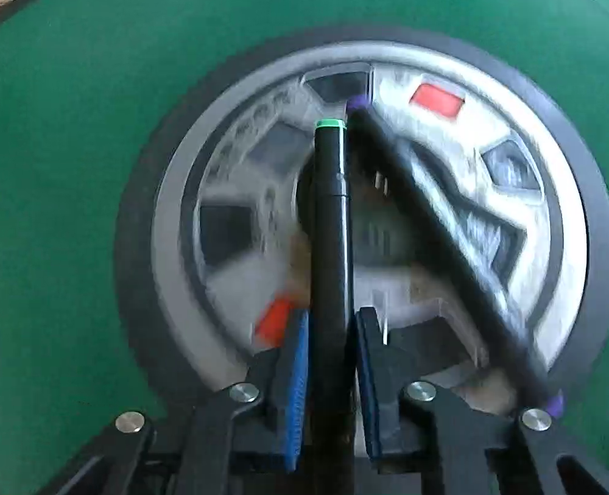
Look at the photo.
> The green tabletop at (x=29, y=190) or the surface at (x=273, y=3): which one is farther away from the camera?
The surface at (x=273, y=3).
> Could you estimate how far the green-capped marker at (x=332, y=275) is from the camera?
Around 12.2 cm.
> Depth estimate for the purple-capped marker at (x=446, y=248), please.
Around 12.7 cm.
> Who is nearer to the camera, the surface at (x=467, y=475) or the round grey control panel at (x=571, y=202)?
The surface at (x=467, y=475).
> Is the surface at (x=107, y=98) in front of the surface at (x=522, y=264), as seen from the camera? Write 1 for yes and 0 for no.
0
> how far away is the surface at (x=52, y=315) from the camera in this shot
Around 14.8 cm.
